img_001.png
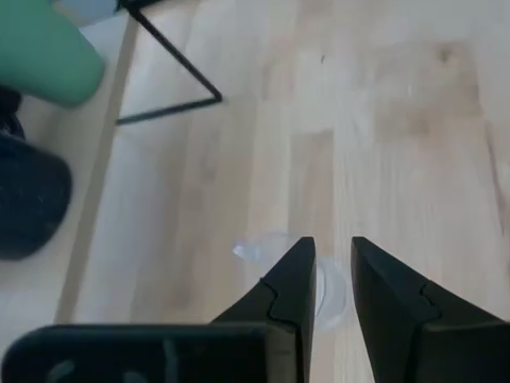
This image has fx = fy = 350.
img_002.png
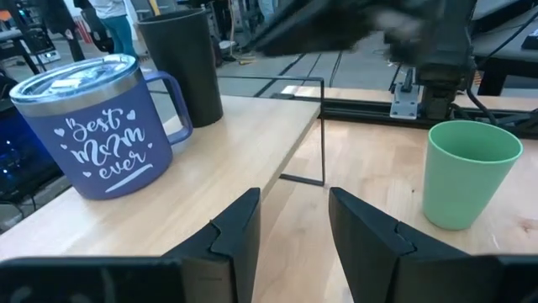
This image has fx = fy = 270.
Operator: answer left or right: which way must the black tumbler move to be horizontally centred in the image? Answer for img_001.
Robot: right
